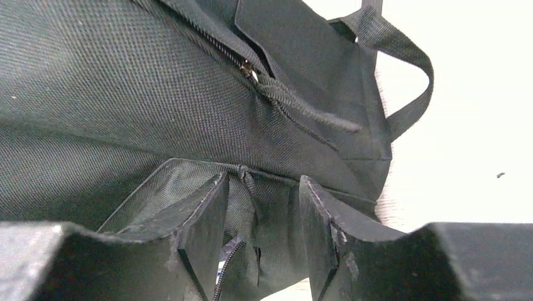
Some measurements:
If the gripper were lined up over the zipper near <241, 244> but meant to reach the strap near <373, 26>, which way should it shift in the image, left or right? Right
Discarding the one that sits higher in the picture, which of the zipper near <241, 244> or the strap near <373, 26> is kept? The zipper
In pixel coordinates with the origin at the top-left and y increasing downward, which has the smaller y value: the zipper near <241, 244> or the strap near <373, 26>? The strap
